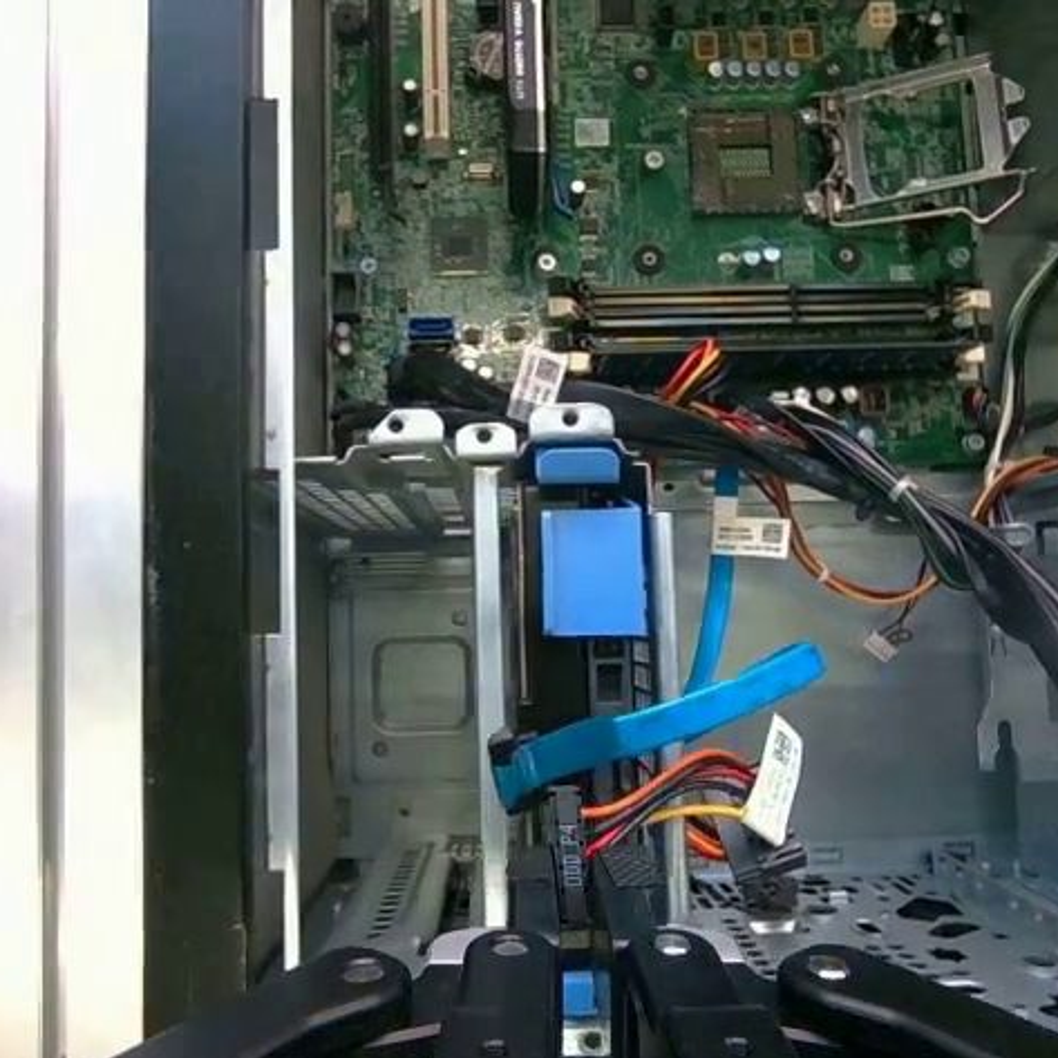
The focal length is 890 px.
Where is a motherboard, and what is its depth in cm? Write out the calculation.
Location: (584, 180)
Edges: (332, 233), (971, 233)
Apparent size = 971 - 332 = 639 px
Actual size ≈ 24.2 cm
Distance from the camera = focal length · actual size / apparent size = 890 · 24.2 / 639 = 33.7 cm
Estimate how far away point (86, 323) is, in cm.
34.9
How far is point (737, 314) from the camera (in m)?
0.326
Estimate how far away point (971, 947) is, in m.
0.250
